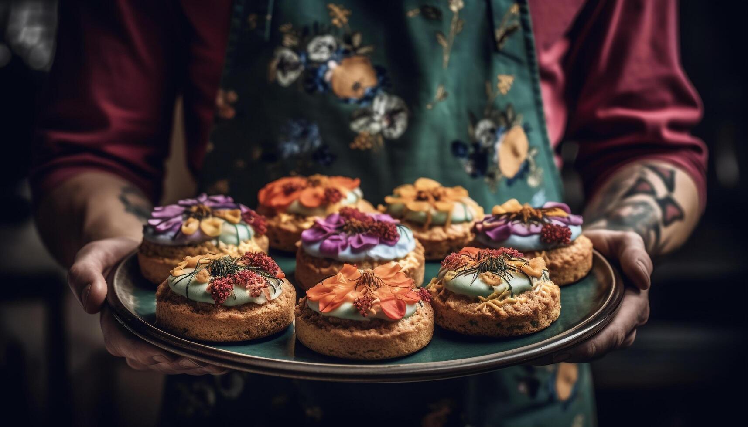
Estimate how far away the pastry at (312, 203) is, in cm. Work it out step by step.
Edge pixels: (267, 227), (360, 181)
True span ≈ 8.3 cm
Span in pixels = √((360 − 267)² + (227 − 181)²) = 104 px
Focal length ≈ 890 px
Distance = focal length × true span ÷ span in pixels = 890 × 8.3 ÷ 104 = 71.0 cm
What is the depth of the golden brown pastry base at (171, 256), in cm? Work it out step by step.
Edge pixels: (136, 255), (267, 252)
True span ≈ 9.3 cm
Span in pixels = √((267 − 136)² + (255 − 252)²) = 131 px
Distance = focal length × true span ÷ span in pixels = 890 × 9.3 ÷ 131 = 63.2 cm
